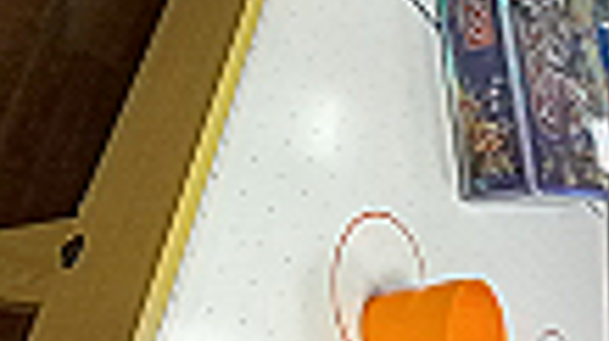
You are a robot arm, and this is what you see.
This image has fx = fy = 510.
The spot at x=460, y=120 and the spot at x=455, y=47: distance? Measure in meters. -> 0.078
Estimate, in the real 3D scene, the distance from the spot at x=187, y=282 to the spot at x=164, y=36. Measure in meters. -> 0.233
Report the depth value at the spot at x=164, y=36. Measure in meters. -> 0.426
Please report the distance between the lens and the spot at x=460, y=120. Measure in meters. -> 0.541
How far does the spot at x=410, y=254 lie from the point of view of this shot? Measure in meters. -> 0.462
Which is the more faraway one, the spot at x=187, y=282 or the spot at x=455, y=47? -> spot at x=455, y=47
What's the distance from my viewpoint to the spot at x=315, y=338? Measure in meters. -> 0.358
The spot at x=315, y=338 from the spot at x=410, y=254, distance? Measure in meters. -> 0.141
